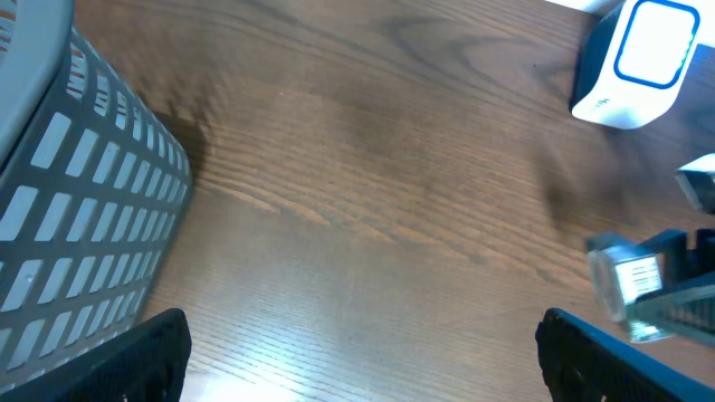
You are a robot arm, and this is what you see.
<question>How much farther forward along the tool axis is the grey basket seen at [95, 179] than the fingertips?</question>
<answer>The grey basket seen at [95, 179] is 121 mm ahead.</answer>
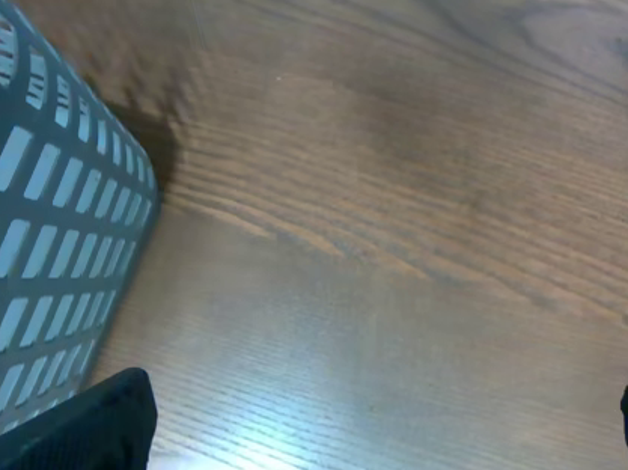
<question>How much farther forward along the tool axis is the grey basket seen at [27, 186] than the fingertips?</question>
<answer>The grey basket seen at [27, 186] is 121 mm ahead.</answer>
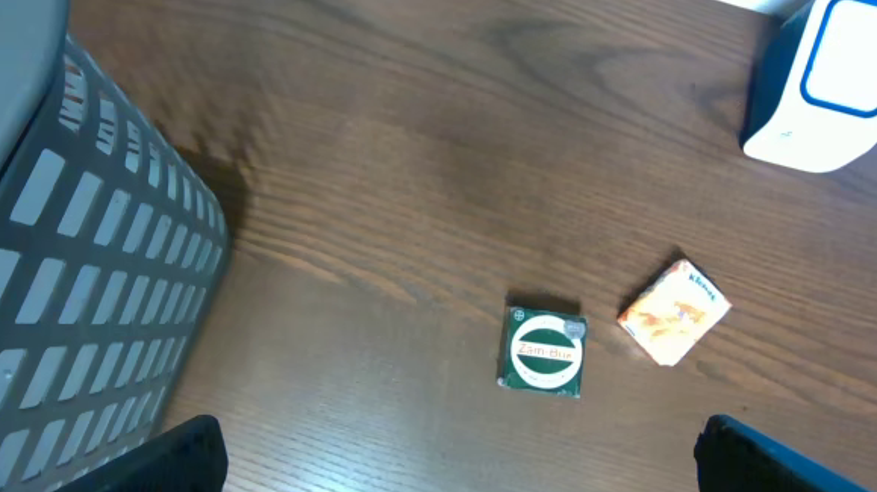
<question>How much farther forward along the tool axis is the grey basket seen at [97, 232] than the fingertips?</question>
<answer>The grey basket seen at [97, 232] is 121 mm ahead.</answer>
